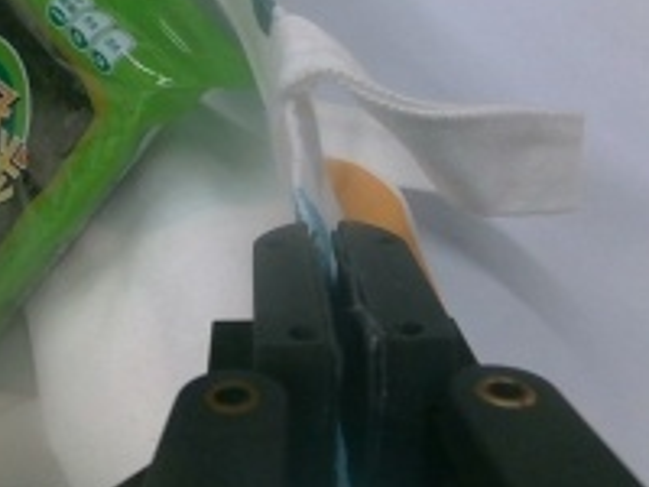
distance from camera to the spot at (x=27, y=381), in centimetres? 19.5 centimetres
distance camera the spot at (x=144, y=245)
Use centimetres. 18.5 centimetres
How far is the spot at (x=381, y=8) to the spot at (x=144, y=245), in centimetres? 15.6 centimetres
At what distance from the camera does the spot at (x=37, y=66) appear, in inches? 7.2 inches
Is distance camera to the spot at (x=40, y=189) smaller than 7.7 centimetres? no
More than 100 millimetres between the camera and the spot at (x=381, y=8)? yes
